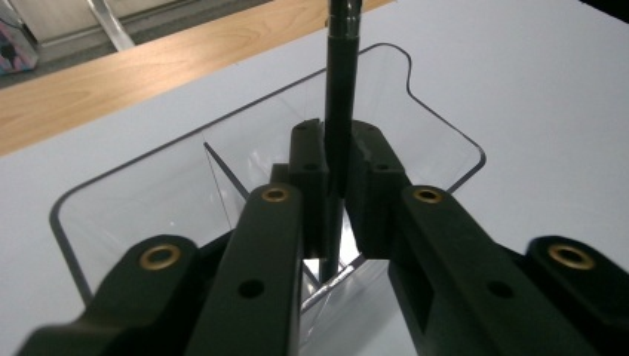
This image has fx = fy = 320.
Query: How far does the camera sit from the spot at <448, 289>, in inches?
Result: 2.2 in.
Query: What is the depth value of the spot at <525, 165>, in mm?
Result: 233 mm.
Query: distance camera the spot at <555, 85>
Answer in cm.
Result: 28.9 cm.
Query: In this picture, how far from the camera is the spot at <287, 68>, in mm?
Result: 273 mm.
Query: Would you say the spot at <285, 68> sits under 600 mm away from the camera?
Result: Yes.
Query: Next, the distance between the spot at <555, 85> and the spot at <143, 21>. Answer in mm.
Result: 1543 mm.
